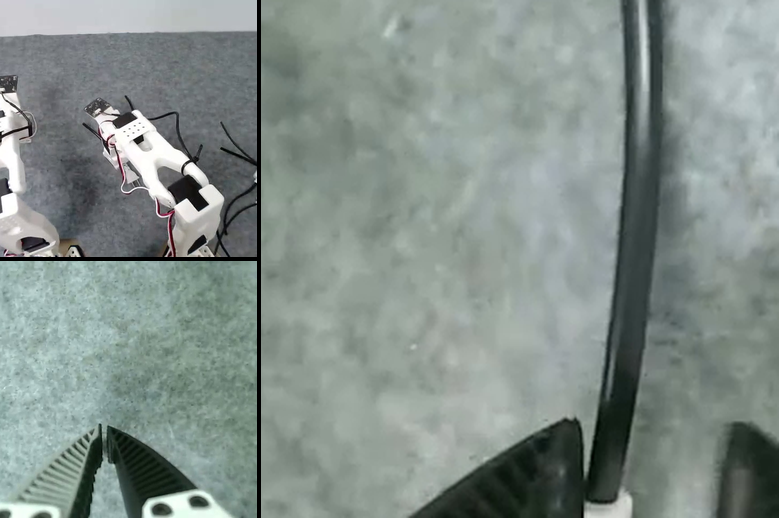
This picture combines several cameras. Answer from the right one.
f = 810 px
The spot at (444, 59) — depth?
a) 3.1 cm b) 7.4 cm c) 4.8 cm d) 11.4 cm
d
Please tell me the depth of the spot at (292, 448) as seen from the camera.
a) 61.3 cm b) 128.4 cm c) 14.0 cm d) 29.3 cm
c
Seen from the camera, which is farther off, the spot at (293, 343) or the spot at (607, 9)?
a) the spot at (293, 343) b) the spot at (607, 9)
a
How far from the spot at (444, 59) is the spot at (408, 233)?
2.6 cm
